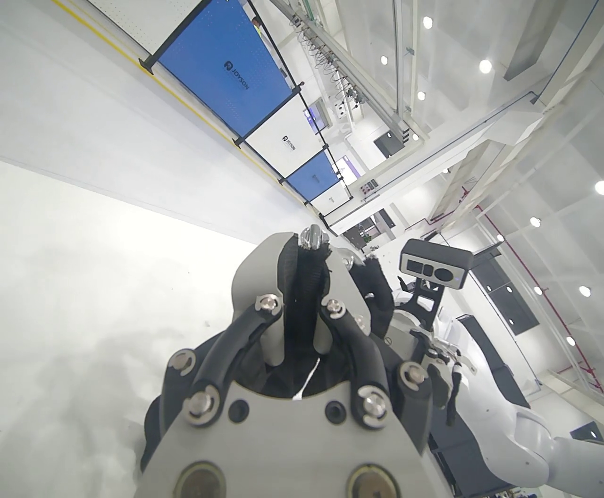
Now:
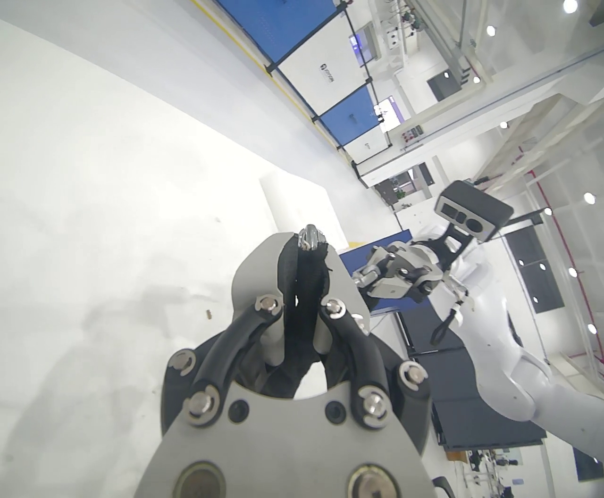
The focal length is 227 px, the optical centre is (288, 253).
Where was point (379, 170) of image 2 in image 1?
[345, 220]
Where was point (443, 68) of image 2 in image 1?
[386, 129]
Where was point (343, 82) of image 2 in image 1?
[303, 150]
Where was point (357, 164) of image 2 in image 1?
[325, 216]
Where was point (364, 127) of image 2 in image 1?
[326, 184]
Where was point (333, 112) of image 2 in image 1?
[298, 174]
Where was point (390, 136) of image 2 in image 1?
[349, 189]
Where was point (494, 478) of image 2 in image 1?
out of view
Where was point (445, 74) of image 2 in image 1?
[388, 135]
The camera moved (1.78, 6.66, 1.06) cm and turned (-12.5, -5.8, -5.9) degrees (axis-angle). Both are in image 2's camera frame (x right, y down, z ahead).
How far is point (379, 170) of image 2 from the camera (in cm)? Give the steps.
In image 1: (345, 220)
Lens distortion: small
Corrected for the turn = (345, 220) rotated by (12.5, 5.8, 5.9) degrees = (380, 173)
Shift in y = 173 - 170 = 3 px, too small to triangulate
Depth by eye: about 500.4 cm
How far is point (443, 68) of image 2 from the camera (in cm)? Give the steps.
In image 1: (386, 129)
Lens distortion: too large to triangulate
Depth by eye: about 477.2 cm
